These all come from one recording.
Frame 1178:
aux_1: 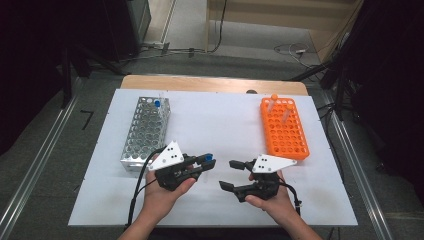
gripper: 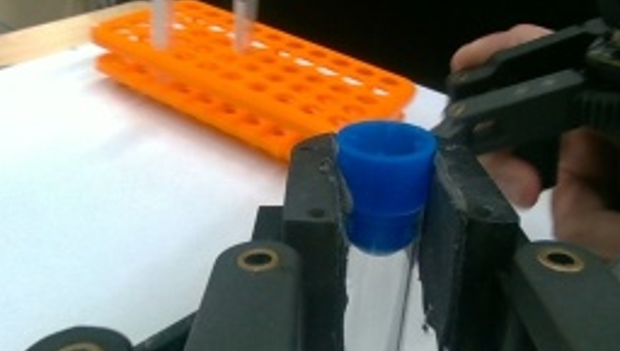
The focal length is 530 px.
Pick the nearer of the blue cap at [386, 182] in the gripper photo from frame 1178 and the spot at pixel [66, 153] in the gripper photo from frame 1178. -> The blue cap at [386, 182] in the gripper photo from frame 1178.
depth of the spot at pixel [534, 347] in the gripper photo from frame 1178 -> 2.9 inches.
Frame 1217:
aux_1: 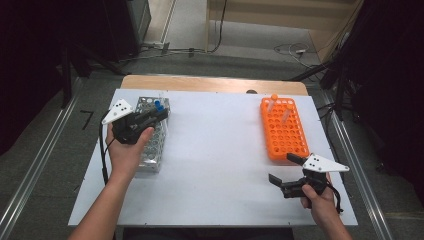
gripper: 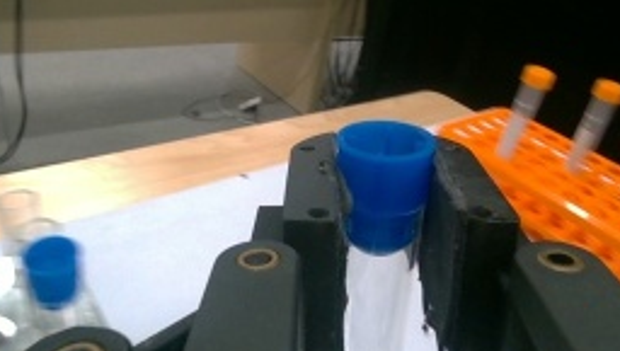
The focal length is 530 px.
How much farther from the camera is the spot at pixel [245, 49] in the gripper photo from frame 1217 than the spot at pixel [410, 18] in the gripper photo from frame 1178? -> 52.9 inches.
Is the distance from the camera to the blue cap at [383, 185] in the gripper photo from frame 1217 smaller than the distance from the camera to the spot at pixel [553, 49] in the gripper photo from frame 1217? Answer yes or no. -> Yes.
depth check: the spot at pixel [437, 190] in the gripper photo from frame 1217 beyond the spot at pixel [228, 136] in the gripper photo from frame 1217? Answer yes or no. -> No.
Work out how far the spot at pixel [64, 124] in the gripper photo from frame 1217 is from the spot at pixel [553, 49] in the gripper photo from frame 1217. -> 58.8 inches.
